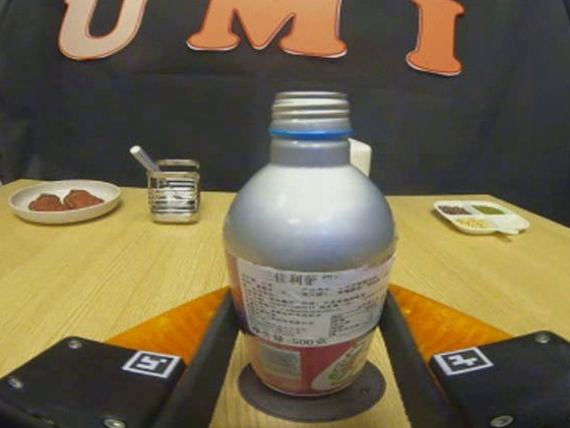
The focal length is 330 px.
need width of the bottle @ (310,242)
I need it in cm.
Around 5.9cm, I'd say.

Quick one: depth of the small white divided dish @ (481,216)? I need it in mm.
561mm, roughly.

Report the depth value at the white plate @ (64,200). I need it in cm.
The white plate @ (64,200) sits about 48.3cm away.

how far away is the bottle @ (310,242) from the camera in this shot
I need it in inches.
That's 3.8in.

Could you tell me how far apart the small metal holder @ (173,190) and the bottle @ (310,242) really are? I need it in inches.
Estimated: 16.9in.

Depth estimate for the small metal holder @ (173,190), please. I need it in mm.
481mm or so.

